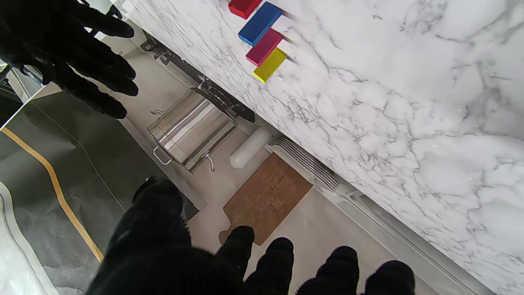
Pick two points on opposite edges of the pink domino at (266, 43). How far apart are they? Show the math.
Real size ~ 4.5 cm
Edges: (251, 62), (277, 32)
Size in the image = sqrt((277 - 251)**2 + (62 - 32)**2) = 40 px
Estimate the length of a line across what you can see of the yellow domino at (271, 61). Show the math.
Real size ~ 4.5 cm
Edges: (258, 78), (281, 51)
Size in the image = sqrt((281 - 258)**2 + (78 - 51)**2) = 35 px
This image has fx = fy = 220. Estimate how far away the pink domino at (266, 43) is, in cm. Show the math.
Distance from the camera = focal length * real size / size in the image = 220 * 4.5 / 40 = 24.8 cm
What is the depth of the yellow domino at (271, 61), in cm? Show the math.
Distance from the camera = focal length * real size / size in the image = 220 * 4.5 / 35 = 28.3 cm
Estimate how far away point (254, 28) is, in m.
0.21
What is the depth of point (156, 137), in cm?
80.4
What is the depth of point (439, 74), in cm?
15.2
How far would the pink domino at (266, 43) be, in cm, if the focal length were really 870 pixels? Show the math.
Distance from the camera = focal length * real size / size in the image = 870 * 4.5 / 40 = 97.9 cm
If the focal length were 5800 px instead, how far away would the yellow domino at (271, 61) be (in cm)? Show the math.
Distance from the camera = focal length * real size / size in the image = 5800 * 4.5 / 35 = 745.7 cm
